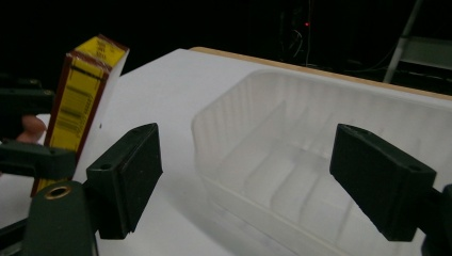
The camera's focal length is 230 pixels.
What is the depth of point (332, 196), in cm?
23.2
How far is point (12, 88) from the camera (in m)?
0.196
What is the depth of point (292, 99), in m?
0.264
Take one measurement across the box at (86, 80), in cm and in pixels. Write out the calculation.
Physical span ≈ 8.1 cm
Edges: (61, 146), (104, 37)
Span in the image = sqrt((104 - 61)^2 + (146 - 37)^2) = 117 px
